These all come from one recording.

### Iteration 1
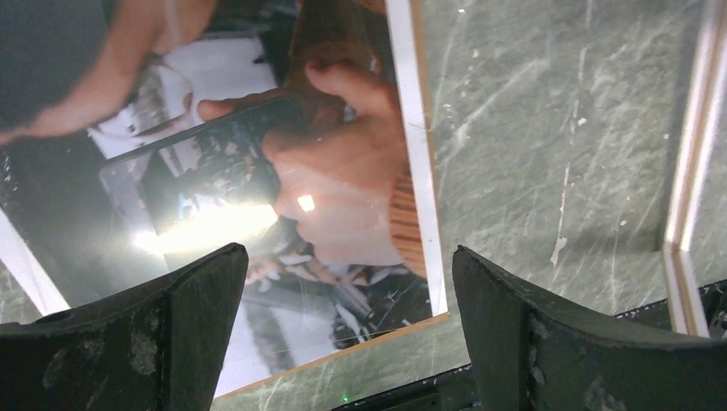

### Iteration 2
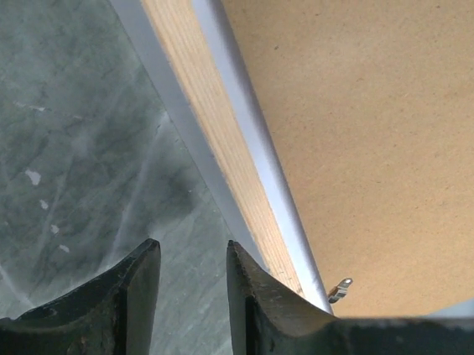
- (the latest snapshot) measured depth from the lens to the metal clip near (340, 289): 9.2 inches
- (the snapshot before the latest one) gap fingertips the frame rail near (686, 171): 17.1 inches
